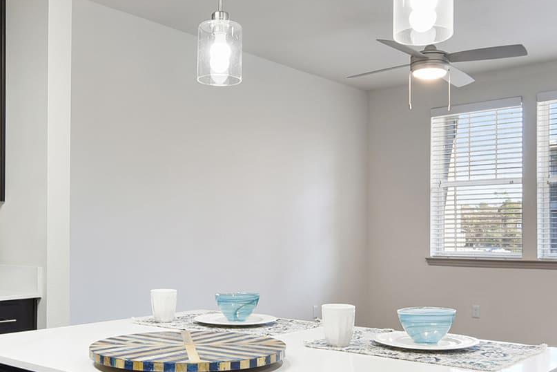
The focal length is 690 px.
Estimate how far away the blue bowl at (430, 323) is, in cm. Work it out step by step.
Opposite edges: (398, 317), (455, 317)
Real span ~ 13.9 cm
Apparent span = 455 - 398 = 57 px
Distance from the camera = focal length * real span / apparent span = 690 * 13.9 / 57 = 168.3 cm
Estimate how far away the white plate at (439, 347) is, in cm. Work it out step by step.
Opposite edges: (373, 339), (477, 345)
Real span ~ 26.3 cm
Apparent span = sqrt((477 - 373)**2 + (345 - 339)**2) = 104 px
Distance from the camera = focal length * real span / apparent span = 690 * 26.3 / 104 = 174.5 cm
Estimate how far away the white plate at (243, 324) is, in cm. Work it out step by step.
Opposite edges: (194, 320), (277, 322)
Real span ~ 24.7 cm
Apparent span = sqrt((277 - 194)**2 + (322 - 320)**2) = 83 px
Distance from the camera = focal length * real span / apparent span = 690 * 24.7 / 83 = 205.3 cm
